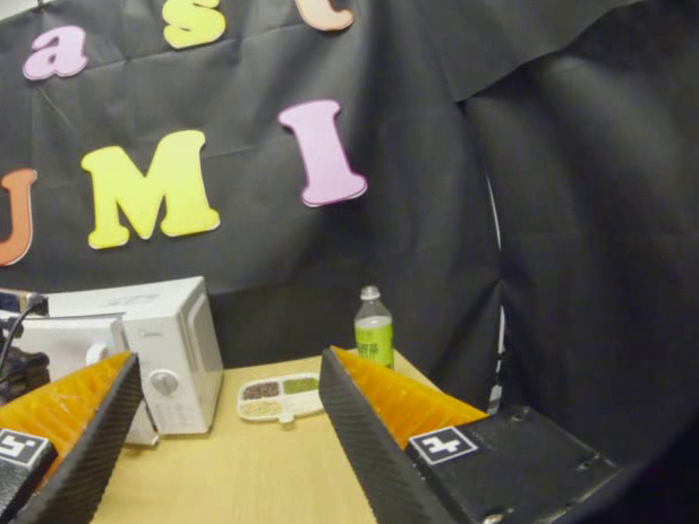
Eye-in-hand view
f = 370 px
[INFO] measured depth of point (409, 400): 12 cm
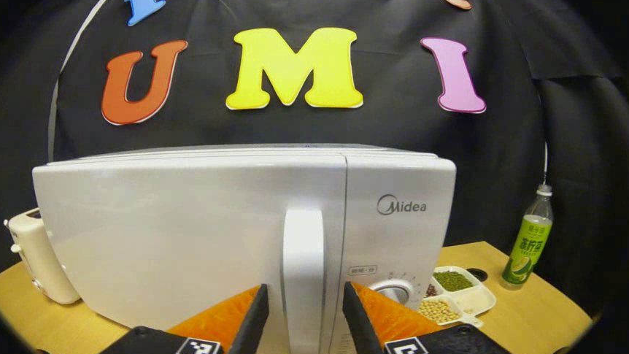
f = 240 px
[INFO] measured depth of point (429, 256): 13 cm
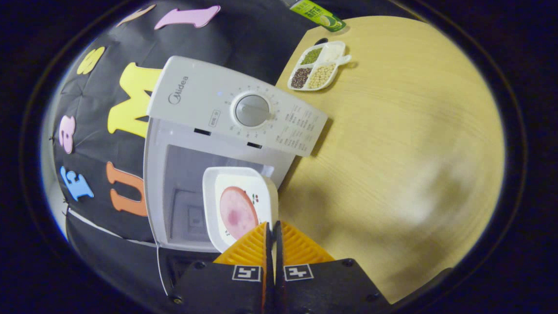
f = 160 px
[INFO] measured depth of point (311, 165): 25 cm
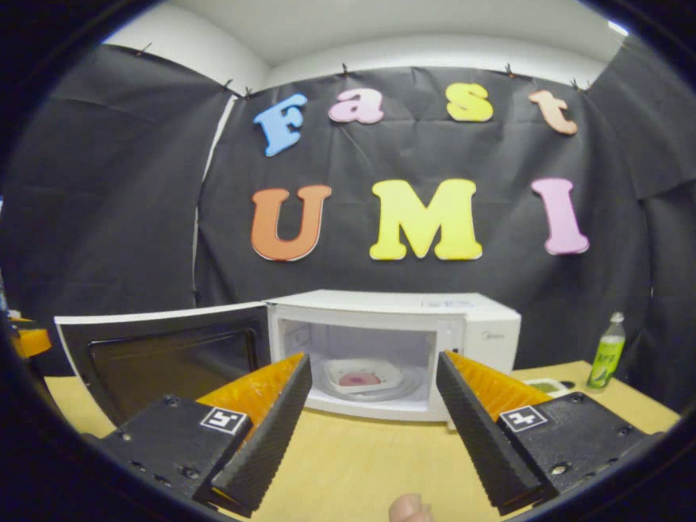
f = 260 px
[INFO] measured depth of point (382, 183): 81 cm
